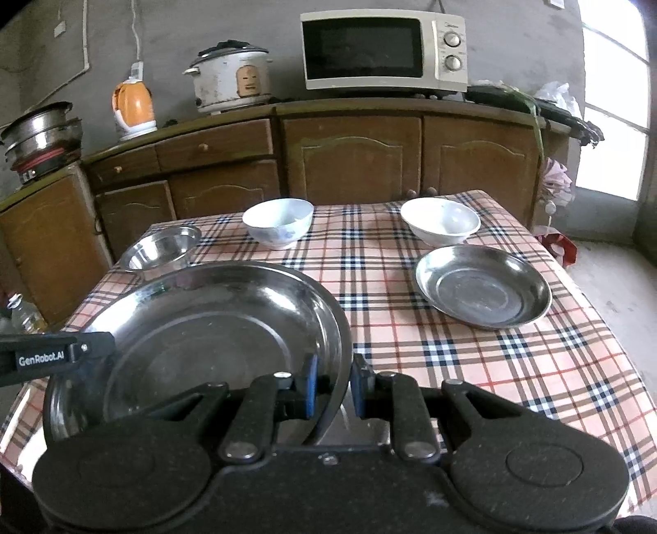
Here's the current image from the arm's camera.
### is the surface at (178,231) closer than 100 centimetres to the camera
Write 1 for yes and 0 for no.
1

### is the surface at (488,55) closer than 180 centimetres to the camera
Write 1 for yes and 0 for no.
1

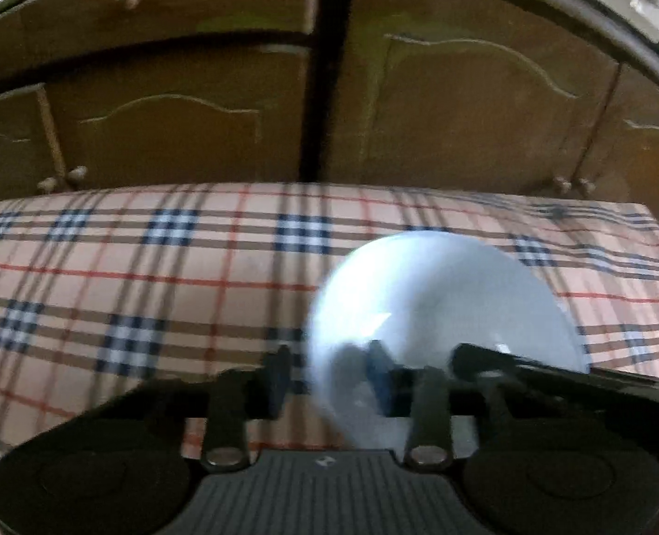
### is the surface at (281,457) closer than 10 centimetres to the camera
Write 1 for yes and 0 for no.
1

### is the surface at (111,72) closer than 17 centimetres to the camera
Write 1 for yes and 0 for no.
0

